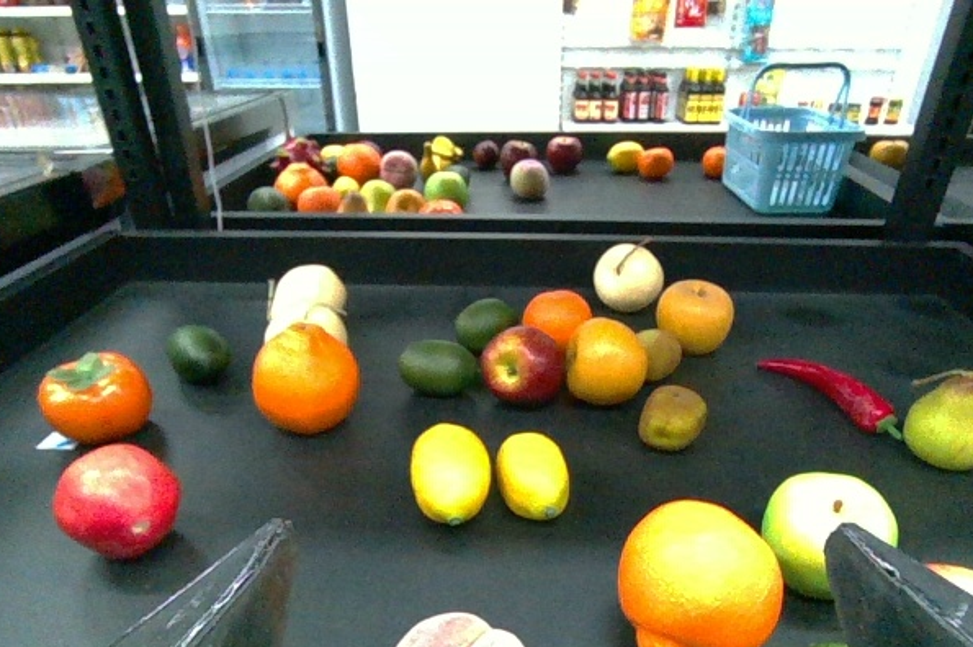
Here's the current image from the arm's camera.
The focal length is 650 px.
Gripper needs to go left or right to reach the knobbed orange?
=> right
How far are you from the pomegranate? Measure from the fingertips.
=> 0.449 metres
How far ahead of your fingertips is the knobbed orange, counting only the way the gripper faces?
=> 0.191 metres
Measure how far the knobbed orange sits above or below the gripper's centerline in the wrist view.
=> down by 0.203 metres
